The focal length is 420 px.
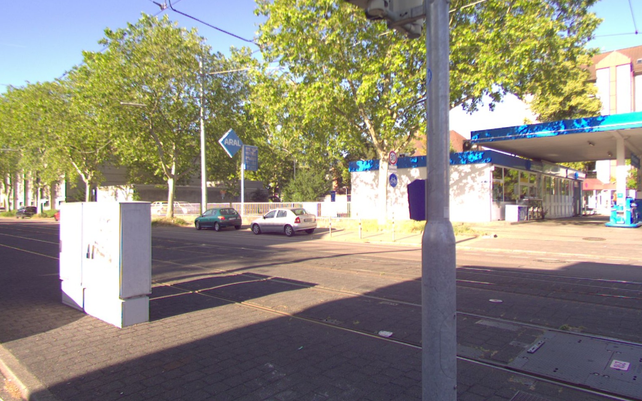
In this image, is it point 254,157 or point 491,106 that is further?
point 254,157

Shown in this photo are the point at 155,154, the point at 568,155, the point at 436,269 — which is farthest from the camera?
the point at 155,154

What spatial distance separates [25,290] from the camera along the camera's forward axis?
23.0 ft

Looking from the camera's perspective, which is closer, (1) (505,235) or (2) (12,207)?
(1) (505,235)

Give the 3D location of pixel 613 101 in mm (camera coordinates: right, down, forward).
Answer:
(34522, -11373, 48908)

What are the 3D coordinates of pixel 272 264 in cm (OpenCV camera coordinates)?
(-110, 142, 958)

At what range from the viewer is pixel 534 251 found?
1372cm

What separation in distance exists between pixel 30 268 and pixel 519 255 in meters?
13.0

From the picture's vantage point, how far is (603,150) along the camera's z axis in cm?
2680

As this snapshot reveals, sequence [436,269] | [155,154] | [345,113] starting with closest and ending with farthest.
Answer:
[436,269]
[345,113]
[155,154]

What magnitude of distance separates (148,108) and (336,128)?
14.1 meters

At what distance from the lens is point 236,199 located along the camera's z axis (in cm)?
5533

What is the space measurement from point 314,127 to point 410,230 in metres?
9.31

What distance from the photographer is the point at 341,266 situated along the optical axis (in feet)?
30.2

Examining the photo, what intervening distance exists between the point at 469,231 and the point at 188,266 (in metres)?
13.0

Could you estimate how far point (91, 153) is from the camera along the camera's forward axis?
1671 inches

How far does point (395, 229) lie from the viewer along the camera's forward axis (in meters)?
20.6

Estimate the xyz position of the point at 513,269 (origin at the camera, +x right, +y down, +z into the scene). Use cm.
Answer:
(398, 138, 862)

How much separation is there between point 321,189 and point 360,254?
72.4ft

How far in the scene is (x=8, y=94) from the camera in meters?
50.6

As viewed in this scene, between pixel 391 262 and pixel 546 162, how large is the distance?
26.5 meters

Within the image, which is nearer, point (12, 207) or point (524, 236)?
point (524, 236)

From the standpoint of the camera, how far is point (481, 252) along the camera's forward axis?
45.4 feet
